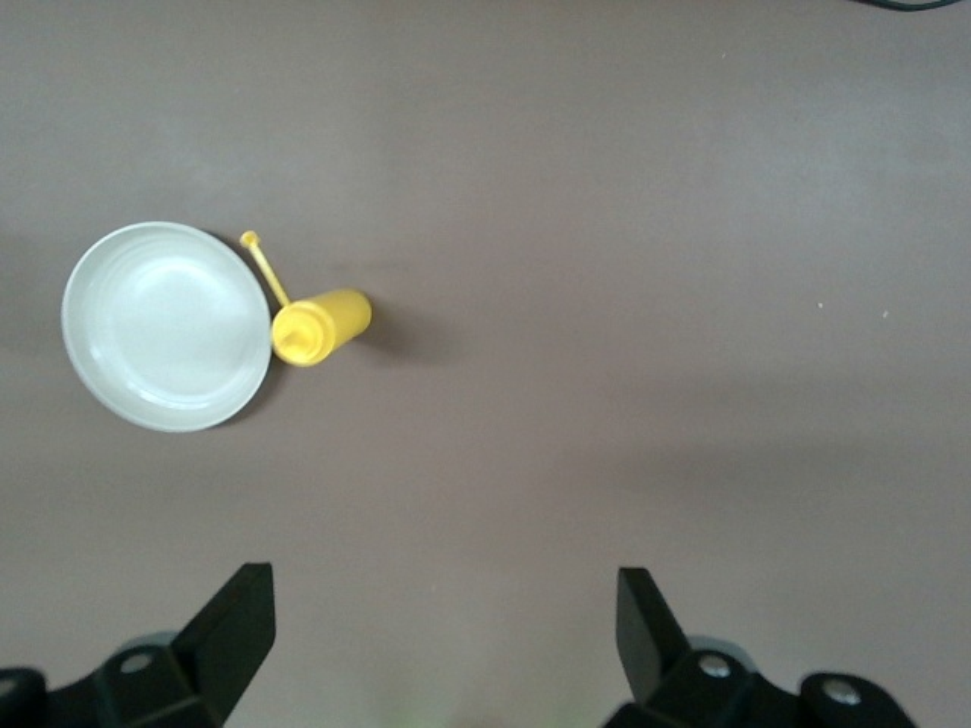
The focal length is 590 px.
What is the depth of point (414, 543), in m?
0.622
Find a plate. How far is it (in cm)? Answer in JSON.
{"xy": [163, 310], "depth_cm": 56.8}
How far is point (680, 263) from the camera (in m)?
0.561
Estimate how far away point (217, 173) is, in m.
0.547
